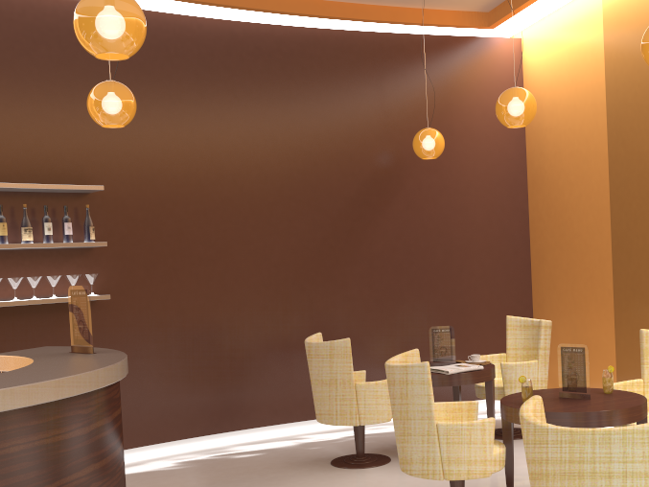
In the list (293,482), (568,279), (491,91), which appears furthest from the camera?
(491,91)

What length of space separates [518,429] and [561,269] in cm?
170

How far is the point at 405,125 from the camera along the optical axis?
27.7 feet

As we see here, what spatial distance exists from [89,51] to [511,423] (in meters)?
3.22

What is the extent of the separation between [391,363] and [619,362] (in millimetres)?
3233

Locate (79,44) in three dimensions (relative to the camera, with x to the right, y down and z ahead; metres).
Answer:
(-1.97, -1.60, 7.12)

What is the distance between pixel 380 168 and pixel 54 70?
3.07m

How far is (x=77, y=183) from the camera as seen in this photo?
7.04 meters

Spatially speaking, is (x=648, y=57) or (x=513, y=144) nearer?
(x=648, y=57)

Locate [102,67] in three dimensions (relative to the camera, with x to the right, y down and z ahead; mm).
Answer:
(-1819, -1439, 7223)

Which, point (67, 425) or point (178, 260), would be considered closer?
point (67, 425)

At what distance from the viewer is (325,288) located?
811 centimetres

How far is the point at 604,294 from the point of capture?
740 centimetres

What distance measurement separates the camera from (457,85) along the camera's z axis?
28.2 ft

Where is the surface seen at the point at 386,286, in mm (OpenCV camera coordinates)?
(613, 420, 8319)

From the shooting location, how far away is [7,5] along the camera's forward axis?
677 centimetres

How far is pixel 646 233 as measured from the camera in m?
6.77

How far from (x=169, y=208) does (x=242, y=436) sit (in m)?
2.18

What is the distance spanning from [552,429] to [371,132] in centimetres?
577

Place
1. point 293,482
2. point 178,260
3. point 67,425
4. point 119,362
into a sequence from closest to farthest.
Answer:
point 67,425 < point 119,362 < point 293,482 < point 178,260

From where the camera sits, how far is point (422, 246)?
8.44 metres

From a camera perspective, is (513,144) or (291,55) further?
(513,144)

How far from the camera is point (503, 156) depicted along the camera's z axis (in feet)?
28.6
